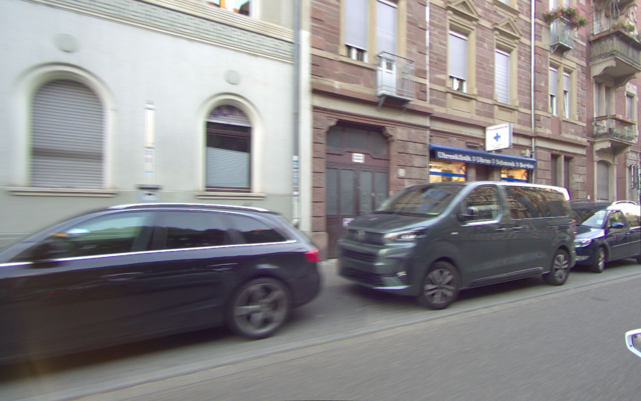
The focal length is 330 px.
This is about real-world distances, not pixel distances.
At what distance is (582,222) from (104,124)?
10.7 metres

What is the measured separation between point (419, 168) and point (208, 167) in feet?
19.7

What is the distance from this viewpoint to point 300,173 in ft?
25.9

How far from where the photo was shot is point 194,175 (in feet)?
22.7

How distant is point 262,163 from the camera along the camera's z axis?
7629 mm

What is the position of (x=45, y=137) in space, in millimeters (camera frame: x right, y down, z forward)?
(-4970, -1123, 5885)

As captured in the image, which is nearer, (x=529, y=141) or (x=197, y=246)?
(x=197, y=246)

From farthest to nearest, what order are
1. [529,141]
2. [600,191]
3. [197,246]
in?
[600,191], [529,141], [197,246]

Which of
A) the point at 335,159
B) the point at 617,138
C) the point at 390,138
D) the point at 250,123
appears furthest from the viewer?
the point at 617,138

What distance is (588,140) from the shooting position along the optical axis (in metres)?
15.5

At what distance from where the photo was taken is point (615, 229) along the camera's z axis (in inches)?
318

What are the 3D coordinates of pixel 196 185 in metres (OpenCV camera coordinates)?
(-2.67, -0.35, 6.96)

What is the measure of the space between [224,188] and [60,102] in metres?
3.28

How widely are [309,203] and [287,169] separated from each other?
0.94 m

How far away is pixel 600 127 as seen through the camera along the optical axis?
50.6 ft

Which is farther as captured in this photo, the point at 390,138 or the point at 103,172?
the point at 390,138

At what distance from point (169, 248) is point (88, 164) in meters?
2.98

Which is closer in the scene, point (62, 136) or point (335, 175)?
point (62, 136)

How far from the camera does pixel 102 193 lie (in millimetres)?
6039

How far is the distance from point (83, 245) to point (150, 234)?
1.51 meters

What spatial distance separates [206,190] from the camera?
22.7 feet

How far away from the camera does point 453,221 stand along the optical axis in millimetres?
4890

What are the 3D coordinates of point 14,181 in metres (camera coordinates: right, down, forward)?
(-5.20, -0.34, 5.53)
